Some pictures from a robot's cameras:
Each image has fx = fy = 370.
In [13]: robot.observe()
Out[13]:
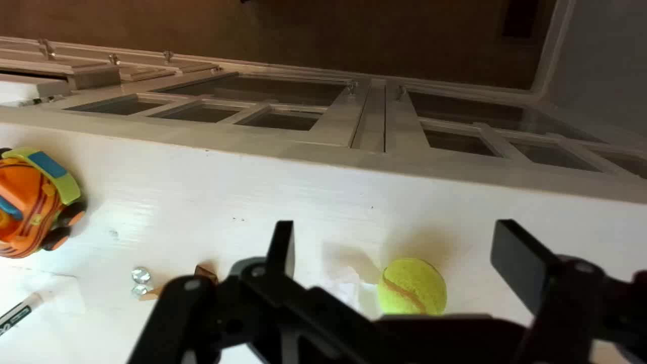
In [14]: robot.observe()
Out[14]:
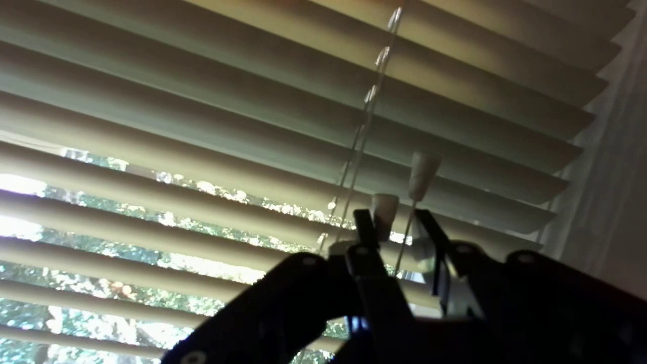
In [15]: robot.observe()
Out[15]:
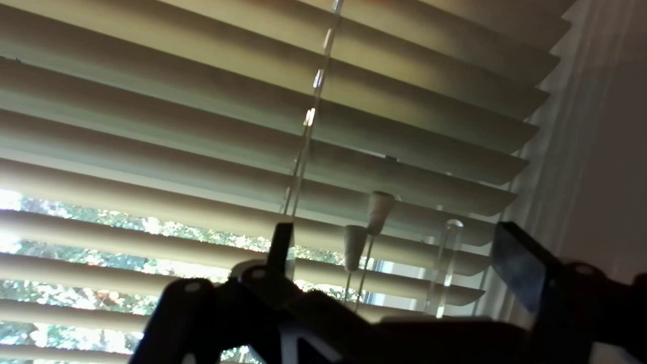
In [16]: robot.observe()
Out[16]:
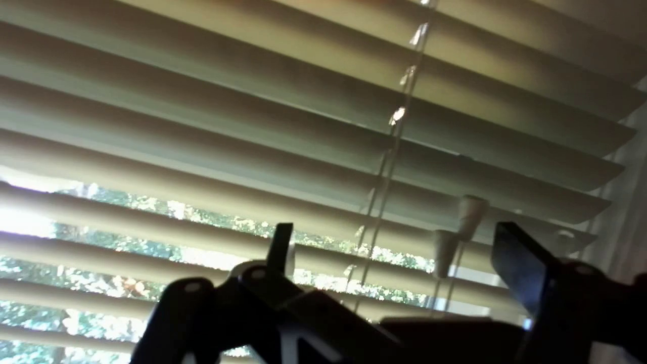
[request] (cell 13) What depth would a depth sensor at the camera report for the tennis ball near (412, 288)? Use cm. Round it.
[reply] 32 centimetres.
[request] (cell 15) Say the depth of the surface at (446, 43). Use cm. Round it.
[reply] 20 centimetres.
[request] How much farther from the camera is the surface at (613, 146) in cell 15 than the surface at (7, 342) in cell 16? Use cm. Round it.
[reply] 5 centimetres.
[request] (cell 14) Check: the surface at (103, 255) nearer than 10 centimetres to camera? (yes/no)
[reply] No.
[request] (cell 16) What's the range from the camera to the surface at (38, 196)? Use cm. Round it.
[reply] 15 centimetres.
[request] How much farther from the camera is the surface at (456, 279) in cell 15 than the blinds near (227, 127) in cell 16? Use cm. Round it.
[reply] 6 centimetres.
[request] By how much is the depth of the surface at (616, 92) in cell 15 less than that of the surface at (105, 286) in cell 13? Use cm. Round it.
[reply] 23 centimetres.
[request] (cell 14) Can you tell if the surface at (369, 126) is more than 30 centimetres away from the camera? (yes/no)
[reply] No.
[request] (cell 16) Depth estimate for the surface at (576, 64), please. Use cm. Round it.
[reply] 19 centimetres.
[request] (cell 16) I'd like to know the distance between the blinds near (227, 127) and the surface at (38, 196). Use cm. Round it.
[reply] 8 centimetres.
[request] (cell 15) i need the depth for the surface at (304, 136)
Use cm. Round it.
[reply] 18 centimetres.
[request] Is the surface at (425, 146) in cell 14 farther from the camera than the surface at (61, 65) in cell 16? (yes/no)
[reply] Yes.
